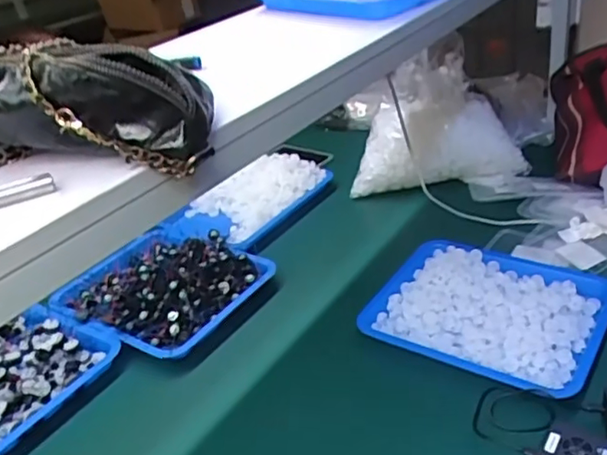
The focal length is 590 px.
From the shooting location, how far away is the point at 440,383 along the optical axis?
78.5 cm

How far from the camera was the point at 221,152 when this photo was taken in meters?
0.523

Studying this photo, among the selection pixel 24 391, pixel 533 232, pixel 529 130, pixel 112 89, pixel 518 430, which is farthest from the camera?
pixel 529 130

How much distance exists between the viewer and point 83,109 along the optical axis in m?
0.460

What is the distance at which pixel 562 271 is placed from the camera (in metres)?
0.884

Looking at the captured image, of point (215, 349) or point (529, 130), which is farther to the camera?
point (529, 130)

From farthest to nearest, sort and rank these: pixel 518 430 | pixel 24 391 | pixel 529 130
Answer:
1. pixel 529 130
2. pixel 24 391
3. pixel 518 430

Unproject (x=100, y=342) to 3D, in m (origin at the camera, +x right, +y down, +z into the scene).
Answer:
(-0.300, 0.173, 0.930)

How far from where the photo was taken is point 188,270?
960 millimetres

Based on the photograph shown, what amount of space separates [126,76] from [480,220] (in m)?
0.728

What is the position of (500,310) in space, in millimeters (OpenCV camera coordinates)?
(284, 120, 831)

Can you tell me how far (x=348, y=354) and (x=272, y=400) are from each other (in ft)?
0.415

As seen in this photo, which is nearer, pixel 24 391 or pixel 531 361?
pixel 531 361

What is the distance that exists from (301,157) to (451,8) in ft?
1.621

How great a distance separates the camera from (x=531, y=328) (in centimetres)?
80.4

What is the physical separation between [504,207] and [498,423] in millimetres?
438

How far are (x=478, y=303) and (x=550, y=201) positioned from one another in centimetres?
30.7

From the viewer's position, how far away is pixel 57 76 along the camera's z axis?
447 millimetres

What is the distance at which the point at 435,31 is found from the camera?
0.769m

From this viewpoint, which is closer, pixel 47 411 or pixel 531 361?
pixel 531 361

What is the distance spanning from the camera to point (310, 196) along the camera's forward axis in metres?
1.131

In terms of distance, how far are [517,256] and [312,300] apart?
35.7cm

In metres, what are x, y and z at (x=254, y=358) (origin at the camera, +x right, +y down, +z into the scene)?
(-0.076, 0.210, 0.970)
